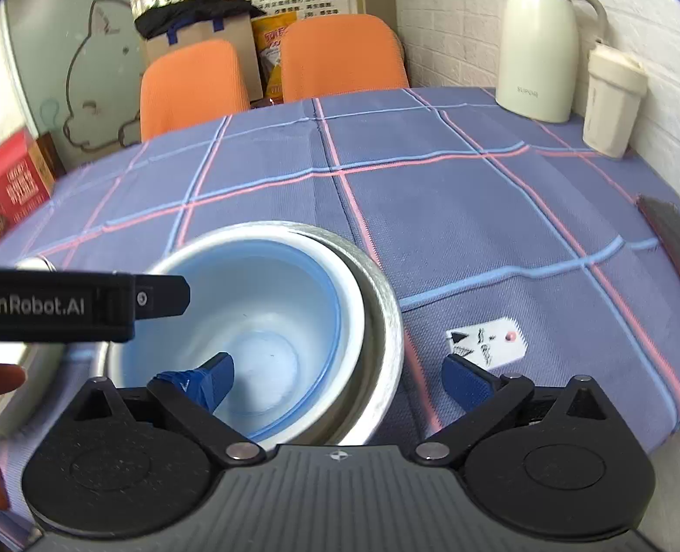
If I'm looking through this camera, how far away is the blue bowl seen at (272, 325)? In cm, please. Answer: ~16.8 centimetres.
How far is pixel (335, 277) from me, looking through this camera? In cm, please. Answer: ~13.1 centimetres.
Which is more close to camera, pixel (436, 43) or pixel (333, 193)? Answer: Pixel (333, 193).
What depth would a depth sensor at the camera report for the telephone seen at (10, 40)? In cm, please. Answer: No telephone in this image.
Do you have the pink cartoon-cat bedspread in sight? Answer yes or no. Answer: No.
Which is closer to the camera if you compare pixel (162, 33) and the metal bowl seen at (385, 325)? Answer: The metal bowl seen at (385, 325).
